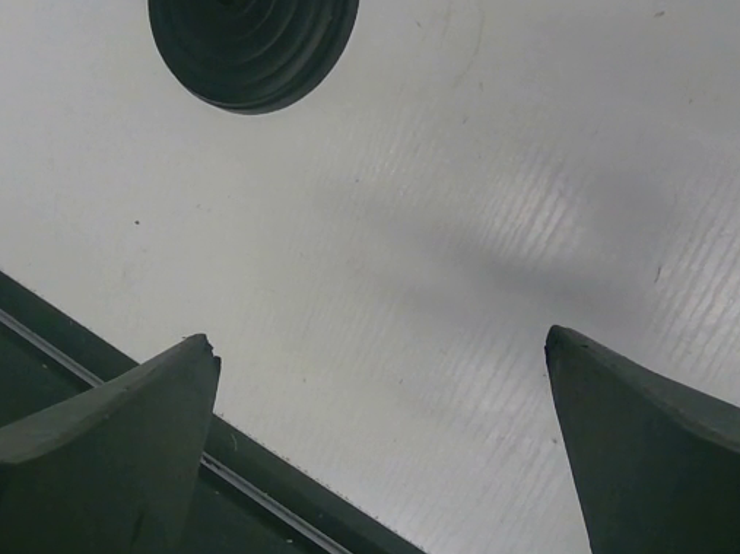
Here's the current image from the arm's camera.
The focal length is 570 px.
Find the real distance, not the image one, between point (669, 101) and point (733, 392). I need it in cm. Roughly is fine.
Approx. 12 centimetres
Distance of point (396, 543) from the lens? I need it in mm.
Approx. 279 millimetres
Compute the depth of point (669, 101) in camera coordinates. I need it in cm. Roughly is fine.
Approx. 22 centimetres
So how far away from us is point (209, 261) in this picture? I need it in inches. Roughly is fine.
Approx. 12 inches
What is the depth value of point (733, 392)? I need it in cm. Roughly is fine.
Approx. 22 centimetres
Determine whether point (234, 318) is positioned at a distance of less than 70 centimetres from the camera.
Yes
